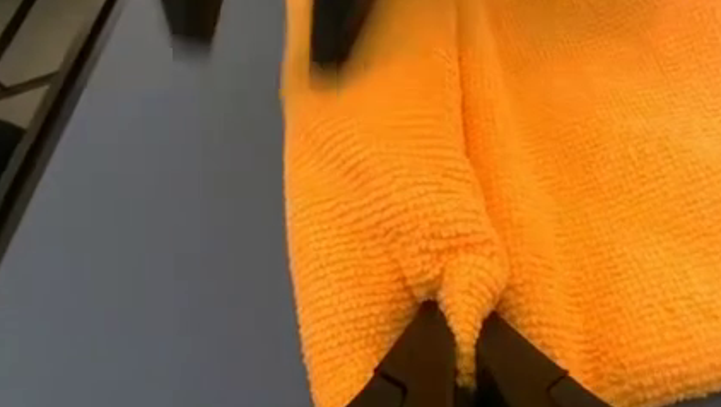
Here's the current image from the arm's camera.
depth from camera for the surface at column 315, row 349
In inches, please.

Maybe 4.3 in.

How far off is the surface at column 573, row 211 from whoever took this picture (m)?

0.130 m, roughly.

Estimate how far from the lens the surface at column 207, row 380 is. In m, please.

Around 0.133 m.

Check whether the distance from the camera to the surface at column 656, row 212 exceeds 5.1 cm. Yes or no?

Yes.

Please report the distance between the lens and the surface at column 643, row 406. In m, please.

Estimated at 0.104 m.

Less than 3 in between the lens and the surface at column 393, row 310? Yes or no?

No.

